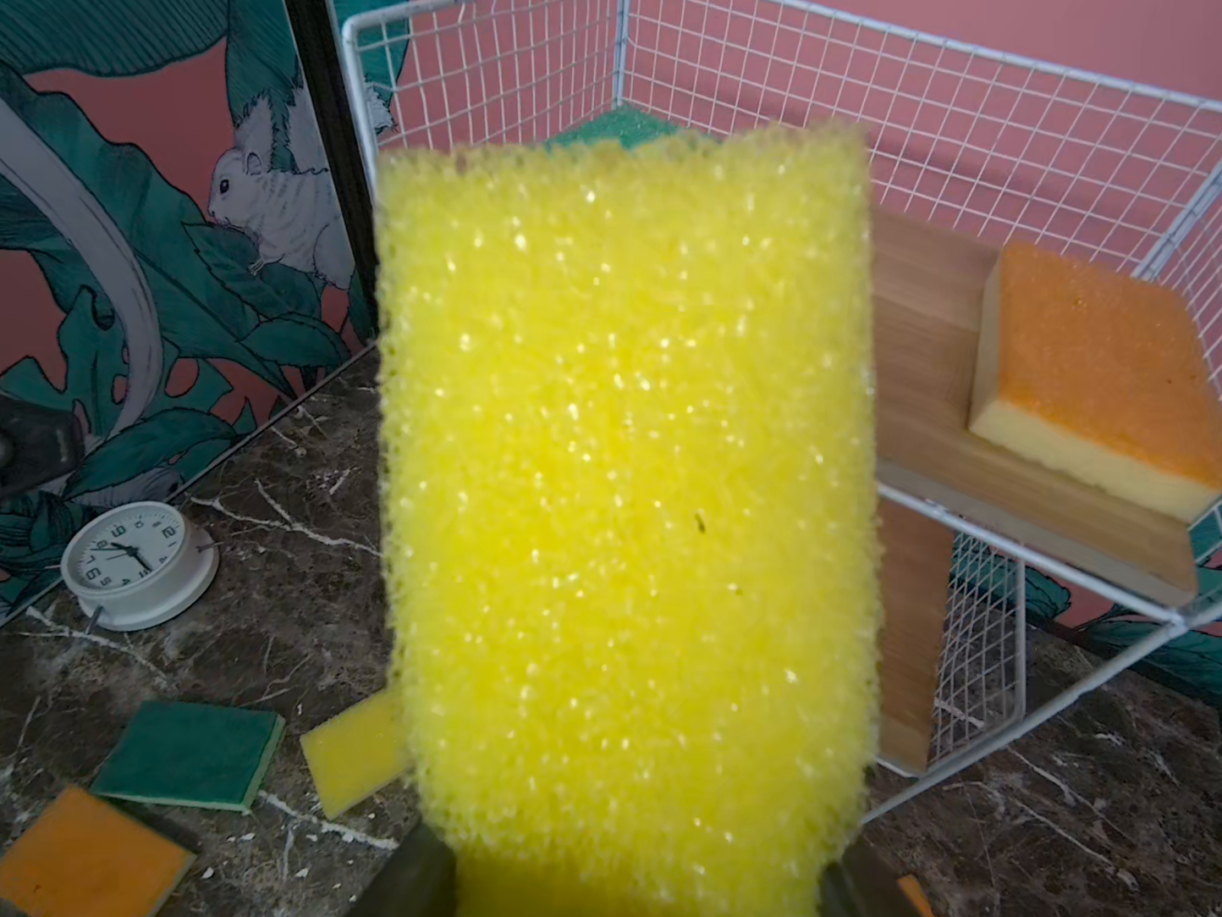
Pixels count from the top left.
To push the small green sponge seen at 190,754 away from the yellow sponge seen at 625,377, should I put my hand on the left or right side of the small green sponge seen at 190,754, as seen from the camera?

Right

When painting this scene from back to front, would the yellow sponge seen at 625,377 be painted after the small orange sponge seen at 89,874?

Yes

Suppose a caption reads 'the small orange sponge seen at 89,874 appears on the right side of the yellow sponge seen at 625,377'. Is the caption in error?

Yes

With the gripper at the image centre, which of its sides is more likely to bump the small green sponge seen at 190,754, right or left?

Left

If someone denied that the small orange sponge seen at 89,874 is nearer the camera than the yellow sponge seen at 625,377, would they be right or wrong?

Right

Imagine arms parked at each side of the frame. Which arm, right or left, would need to stretch less to reach the small orange sponge seen at 89,874?

Left

